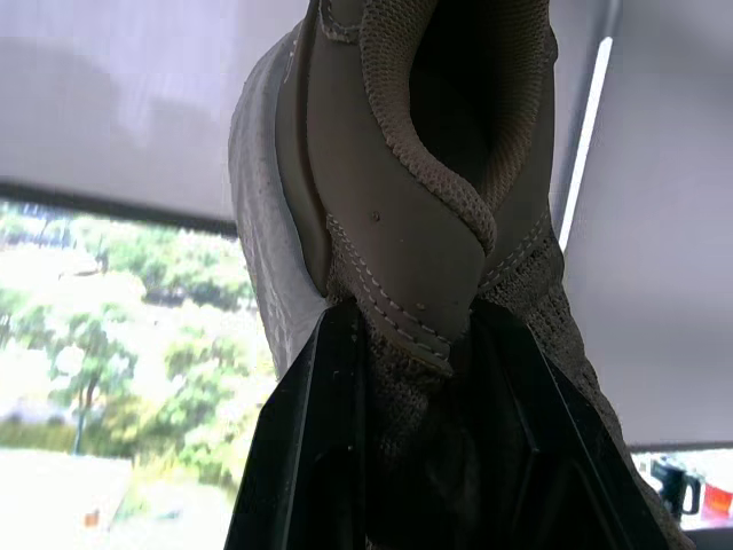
What's the range from the camera to point <310, 31>? approximately 85mm
Give the 3D distance separating point <434, 377> and point <474, 209>. approximately 28mm
Camera distance of point <257, 478>? approximately 61mm
